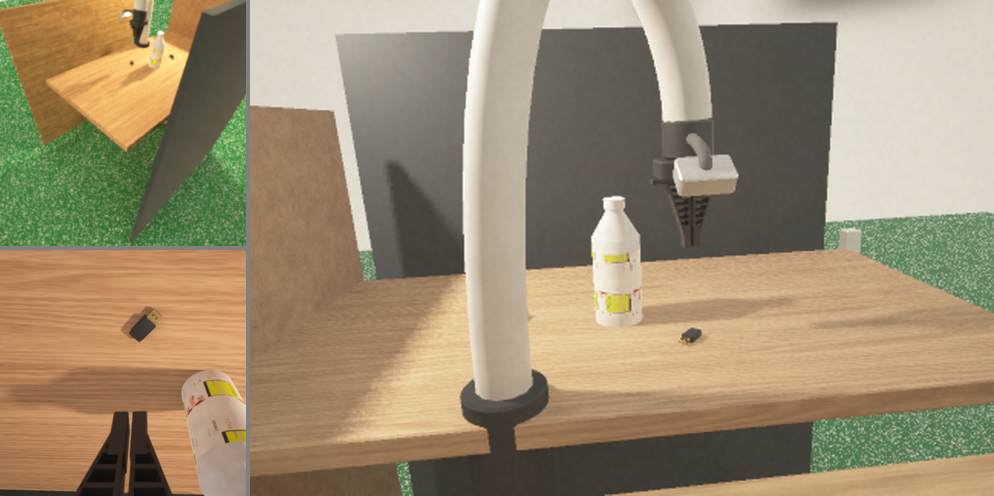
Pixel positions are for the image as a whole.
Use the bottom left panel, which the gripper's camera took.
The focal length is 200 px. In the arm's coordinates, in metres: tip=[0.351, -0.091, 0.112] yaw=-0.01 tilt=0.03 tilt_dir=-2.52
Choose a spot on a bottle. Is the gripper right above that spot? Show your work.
Bottle: pixel (227, 440)
Where the gripper would land: (139, 341)
Gap right in the image ≈ 0.079 m
Gap up in the image ≈ -0.042 m
Image right, in the arm's axes = (cos(yaw), sin(yaw)) = (cos(-0.01), sin(-0.01)) = (1.000, -0.010)
Image up, in the arm's axes = (-sin(yaw), cos(yaw)) = (0.010, 1.000)
Move = gap right × image right + gap up × image up = 0.079 × (1.000, -0.010) + (-0.042) × (0.010, 1.000) = (0.079, -0.043) m
Target = tip + move = (0.351, -0.091) + (0.079, -0.043) = (0.430, -0.134) m
Distance to move = √(0.079² + (-0.043)²) = 0.090 m
Lined up (within 0.02 m)? 0.090 ≥ 0.02, so no
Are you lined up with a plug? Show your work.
Plug: pixel (145, 325)
Where the gripper would land: (139, 341)
Gap right in the image ≈ 0.008 m
Gap up in the image ≈ 0.023 m
Image right, in the arm's axes = (cos(yaw), sin(yaw)) = (cos(-0.01), sin(-0.01)) = (1.000, -0.010)
Image up, in the arm's axes = (-sin(yaw), cos(yaw)) = (0.010, 1.000)
Move = gap right × image right + gap up × image up = 0.008 × (1.000, -0.010) + 0.023 × (0.010, 1.000) = (0.008, 0.023) m
Target = tip + move = (0.351, -0.091) + (0.008, 0.023) = (0.359, -0.068) m
Distance to move = √(0.008² + 0.023²) = 0.024 m
Lined up (within 0.02 m)? 0.024 ≥ 0.02, so no
